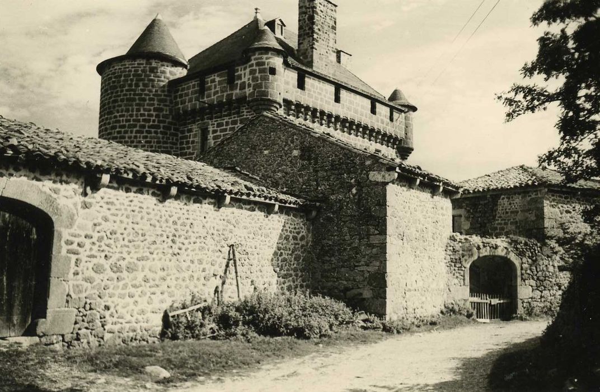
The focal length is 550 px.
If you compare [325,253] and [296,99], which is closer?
[325,253]

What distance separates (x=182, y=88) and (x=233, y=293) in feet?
42.7

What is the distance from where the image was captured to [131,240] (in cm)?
1040

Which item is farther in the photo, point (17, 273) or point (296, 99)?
point (296, 99)

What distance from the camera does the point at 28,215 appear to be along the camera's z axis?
937 cm

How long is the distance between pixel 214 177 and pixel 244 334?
3940 mm

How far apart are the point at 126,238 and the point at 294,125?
6.54 meters

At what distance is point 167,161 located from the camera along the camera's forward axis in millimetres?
12906

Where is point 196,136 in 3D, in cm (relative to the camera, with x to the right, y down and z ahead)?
(-423, -242, 2238)

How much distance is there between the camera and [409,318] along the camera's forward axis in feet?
46.5

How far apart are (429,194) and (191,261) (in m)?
7.46

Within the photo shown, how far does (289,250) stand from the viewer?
46.3ft

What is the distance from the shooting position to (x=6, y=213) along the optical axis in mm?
9188

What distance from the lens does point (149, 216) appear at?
1077 cm

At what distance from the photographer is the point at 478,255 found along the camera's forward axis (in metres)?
17.2

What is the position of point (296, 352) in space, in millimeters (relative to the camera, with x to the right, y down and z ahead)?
(-68, 2910, 10156)

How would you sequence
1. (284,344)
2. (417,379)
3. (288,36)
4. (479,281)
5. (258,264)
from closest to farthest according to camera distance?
(417,379) < (284,344) < (258,264) < (479,281) < (288,36)

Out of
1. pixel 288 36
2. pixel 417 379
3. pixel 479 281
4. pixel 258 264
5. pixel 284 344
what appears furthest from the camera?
pixel 288 36

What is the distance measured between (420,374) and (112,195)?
6.29 metres

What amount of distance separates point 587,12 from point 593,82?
118 cm

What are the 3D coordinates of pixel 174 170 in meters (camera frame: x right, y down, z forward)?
(-2.73, -0.56, 11.94)

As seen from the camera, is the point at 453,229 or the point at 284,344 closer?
the point at 284,344

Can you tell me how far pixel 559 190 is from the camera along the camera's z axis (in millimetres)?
21062
